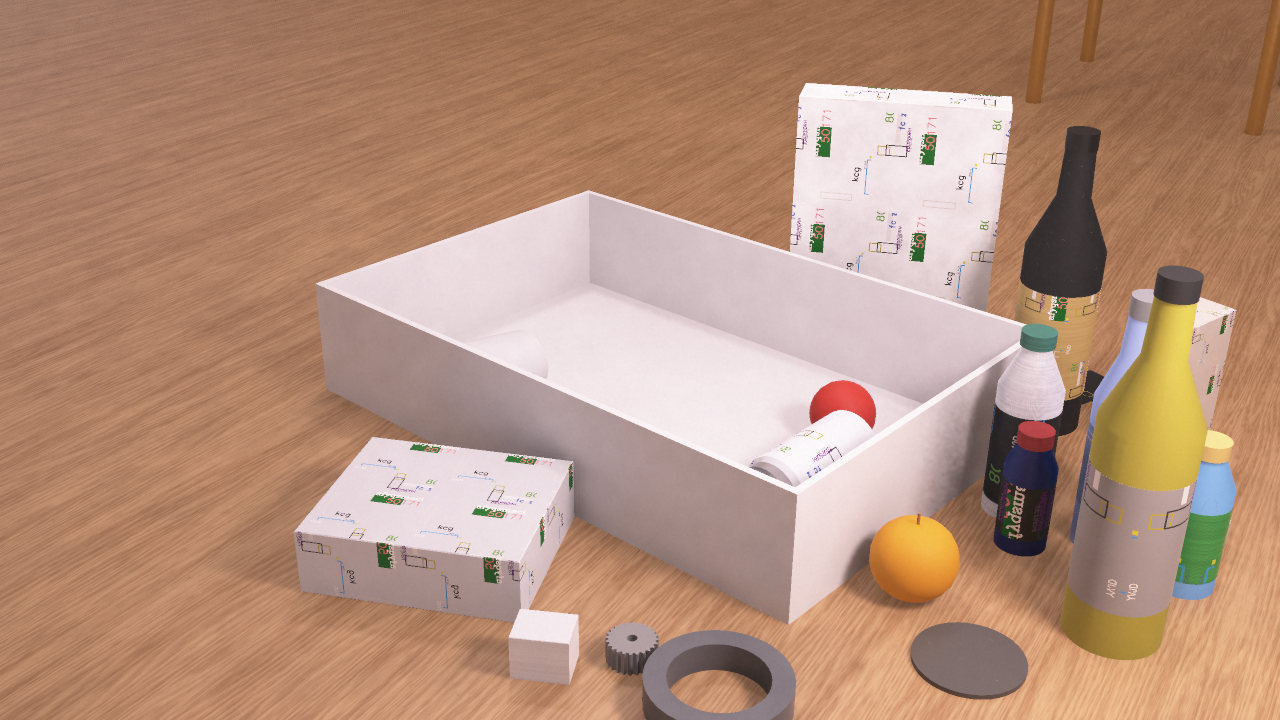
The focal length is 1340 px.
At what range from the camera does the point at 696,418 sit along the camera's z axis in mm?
1356

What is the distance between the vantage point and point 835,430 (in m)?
1.206

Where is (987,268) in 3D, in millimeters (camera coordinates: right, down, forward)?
(368, -97, 1421)

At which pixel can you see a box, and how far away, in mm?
(902,185), 1405 mm

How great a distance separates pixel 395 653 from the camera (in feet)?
3.351

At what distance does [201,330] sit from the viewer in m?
1.545

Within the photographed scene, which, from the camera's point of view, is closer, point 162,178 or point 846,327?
point 846,327

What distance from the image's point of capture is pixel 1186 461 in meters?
0.948

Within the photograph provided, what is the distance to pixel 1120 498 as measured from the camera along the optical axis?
0.968 meters

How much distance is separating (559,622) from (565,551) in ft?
0.506

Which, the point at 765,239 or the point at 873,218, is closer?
the point at 873,218

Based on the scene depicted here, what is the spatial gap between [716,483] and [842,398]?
0.846 ft

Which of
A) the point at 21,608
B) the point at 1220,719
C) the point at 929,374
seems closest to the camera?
the point at 1220,719

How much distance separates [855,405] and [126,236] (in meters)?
1.070

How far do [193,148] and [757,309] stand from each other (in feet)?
3.694

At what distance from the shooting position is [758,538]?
3.437 ft

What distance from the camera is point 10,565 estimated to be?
1122 millimetres

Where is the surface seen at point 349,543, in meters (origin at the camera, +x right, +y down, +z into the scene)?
(-0.229, 0.144, 1.058)
